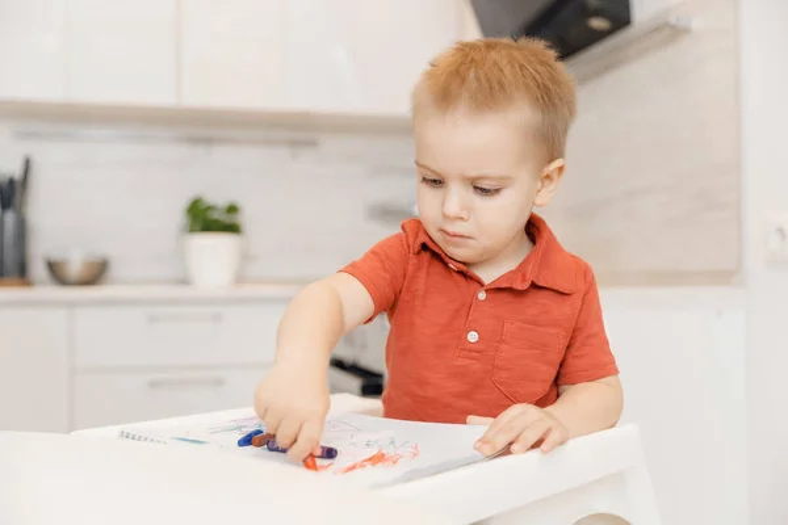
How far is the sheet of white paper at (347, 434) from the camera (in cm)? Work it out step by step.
Endpoints: (134, 427), (481, 462)
True size ≈ 27.5 cm
Size in pixels = √((481 - 134)² + (462 - 427)²) = 349 px
Focal length ≈ 790 px
Depth = focal length × true size / size in pixels = 790 × 27.5 / 349 = 62.2 cm
